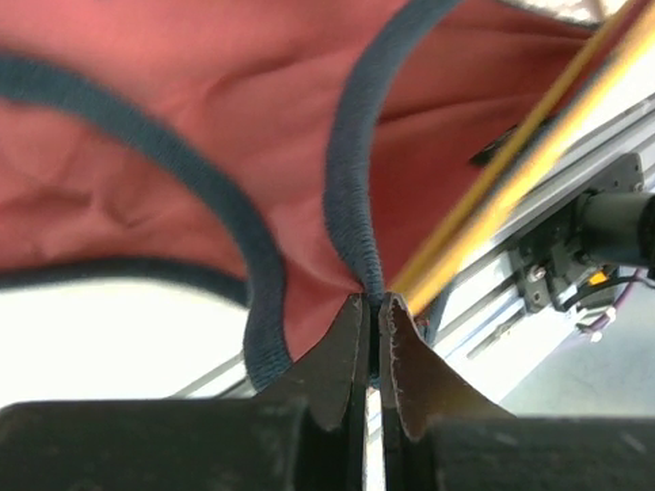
Q: Camera-to-spot at (73, 139) range in centimeters?
A: 22
Q: The spot at (491, 117) and the spot at (22, 10): which one is nearer to the camera?
A: spot at (22, 10)
Q: Kindly provide the distance between the spot at (73, 139) and the spot at (22, 10). In centimeters, please.
A: 5
Q: How far away from the viewer does the spot at (309, 113) sit in centimeters?
A: 23
